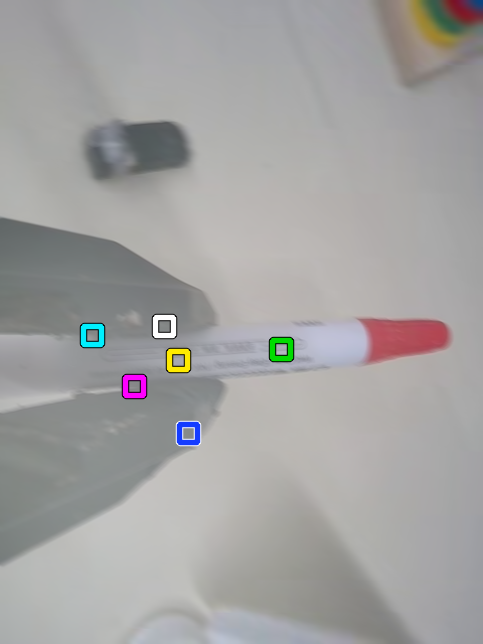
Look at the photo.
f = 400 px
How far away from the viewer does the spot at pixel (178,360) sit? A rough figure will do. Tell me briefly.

Approximately 9 centimetres.

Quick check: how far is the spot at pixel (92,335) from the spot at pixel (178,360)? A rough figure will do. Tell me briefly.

Just about 2 centimetres.

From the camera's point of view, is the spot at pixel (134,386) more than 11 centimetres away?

No

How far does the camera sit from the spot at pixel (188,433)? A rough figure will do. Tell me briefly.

It's roughly 8 centimetres from the lens.

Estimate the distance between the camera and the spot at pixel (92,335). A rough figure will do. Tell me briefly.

Close to 7 centimetres.

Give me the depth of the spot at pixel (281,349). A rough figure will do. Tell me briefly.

10 centimetres from the camera.

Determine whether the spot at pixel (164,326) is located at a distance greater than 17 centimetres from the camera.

No

